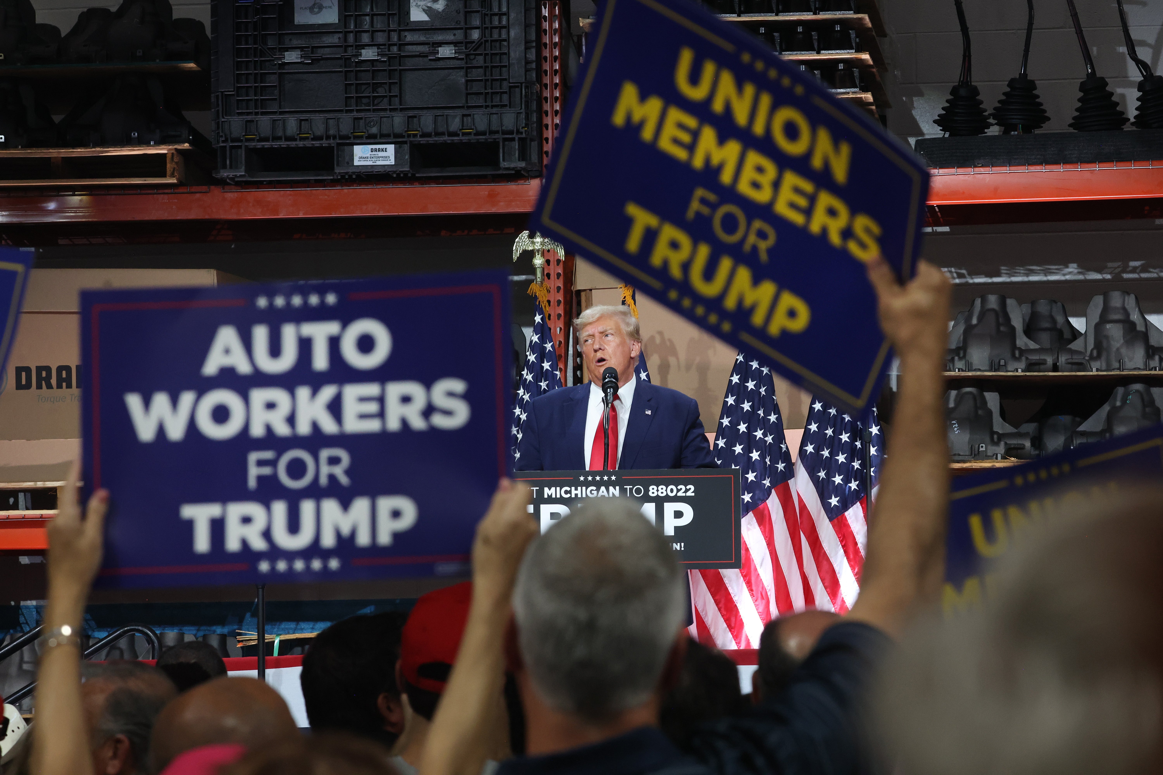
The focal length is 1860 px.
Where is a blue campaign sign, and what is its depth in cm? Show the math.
Pixel: (294, 428)
Edges: (85, 452), (507, 403)
Apparent size = √((507 - 85)² + (452 - 403)²) = 425 px
True size ≈ 62.9 cm
Depth = focal length · true size / apparent size = 1860 · 62.9 / 425 = 275.3 cm
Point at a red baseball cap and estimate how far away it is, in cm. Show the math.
Pixel: (434, 636)
Edges: (415, 686), (454, 585)
Apparent size = √((454 - 415)² + (686 - 585)²) = 108 px
True size ≈ 15.3 cm
Depth = focal length · true size / apparent size = 1860 · 15.3 / 108 = 263.5 cm
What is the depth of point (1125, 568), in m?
1.858
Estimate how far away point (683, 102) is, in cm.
266.5
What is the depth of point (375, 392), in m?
2.759
